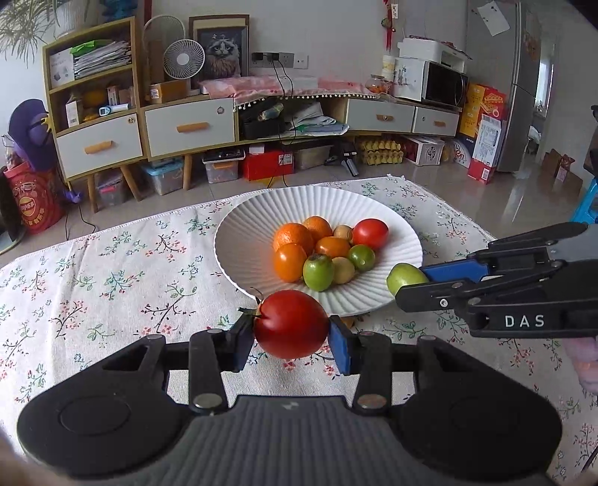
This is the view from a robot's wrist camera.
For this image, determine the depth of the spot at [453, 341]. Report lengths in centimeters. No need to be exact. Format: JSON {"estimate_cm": 22}
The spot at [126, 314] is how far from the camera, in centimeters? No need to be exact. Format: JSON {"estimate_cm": 24}
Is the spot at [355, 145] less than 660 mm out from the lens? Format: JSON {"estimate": false}
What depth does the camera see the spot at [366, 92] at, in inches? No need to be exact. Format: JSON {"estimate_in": 47}
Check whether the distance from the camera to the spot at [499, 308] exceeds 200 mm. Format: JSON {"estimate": false}
